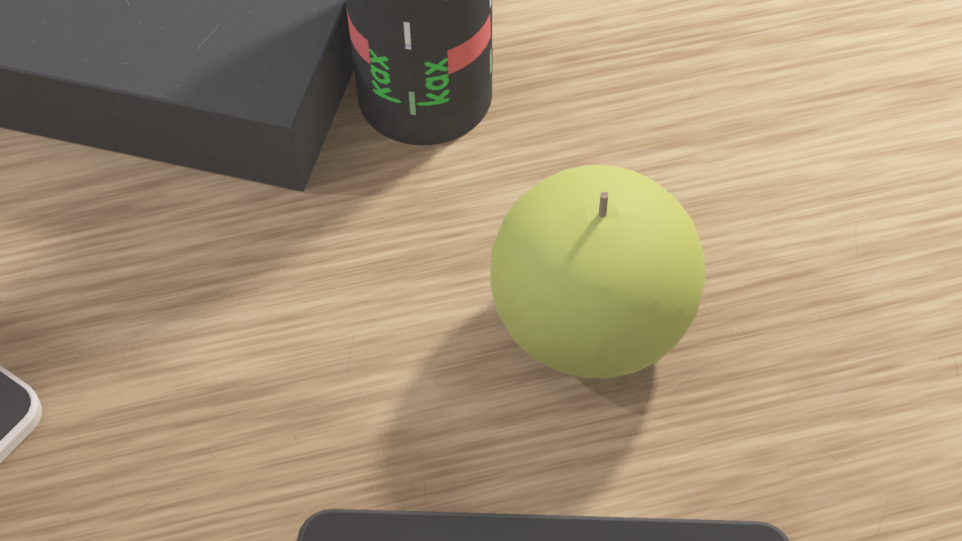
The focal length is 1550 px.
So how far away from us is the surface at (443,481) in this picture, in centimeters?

50.4

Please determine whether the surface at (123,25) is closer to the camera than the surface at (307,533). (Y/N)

N

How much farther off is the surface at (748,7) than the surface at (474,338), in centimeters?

8.5

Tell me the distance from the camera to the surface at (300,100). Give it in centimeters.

54.4

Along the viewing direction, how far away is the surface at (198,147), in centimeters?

56.3

